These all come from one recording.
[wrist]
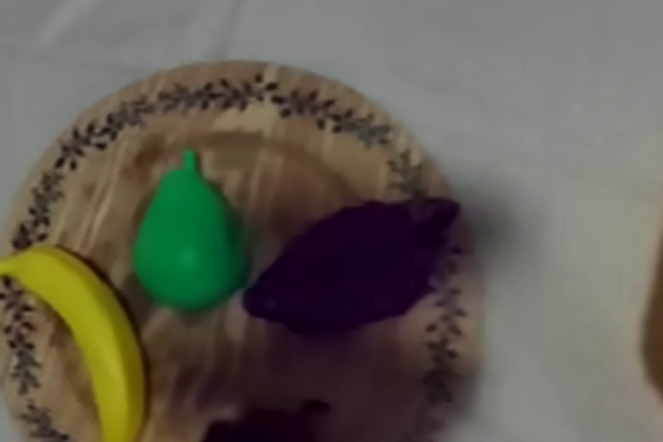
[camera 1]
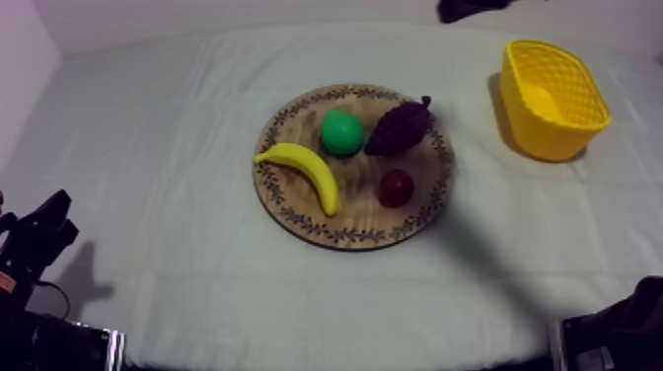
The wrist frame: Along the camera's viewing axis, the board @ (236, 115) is four hundred twenty-five millimetres out.
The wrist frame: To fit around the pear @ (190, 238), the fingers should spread sixty-five millimetres.
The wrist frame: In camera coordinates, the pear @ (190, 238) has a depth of three hundred seventy-nine millimetres.
